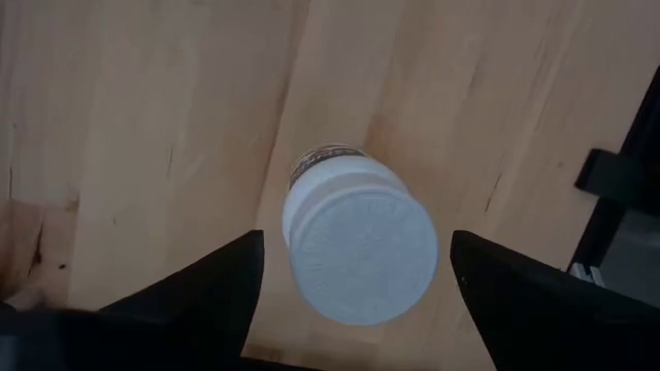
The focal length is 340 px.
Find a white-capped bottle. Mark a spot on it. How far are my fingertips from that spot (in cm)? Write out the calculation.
Where the fingertips would meet: pixel (363, 247), depth ≈ 11.0 cm
White-capped bottle: pixel (358, 245), depth ≈ 9.4 cm
Forward = object depth - fingertip depth = 9.4 - 11.0 = -1.6 cm
Right of the fingertips ≈ -0.3 cm
Down from the fingertips ≈ -0.3 cm
Straight-line distance = √(forward² + right² + down²) = √((-1.6)² + (-0.3)² + (-0.3)²) = 1.7 cm
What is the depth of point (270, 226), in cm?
19.2
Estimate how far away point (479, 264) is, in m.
0.089
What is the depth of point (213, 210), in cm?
18.7
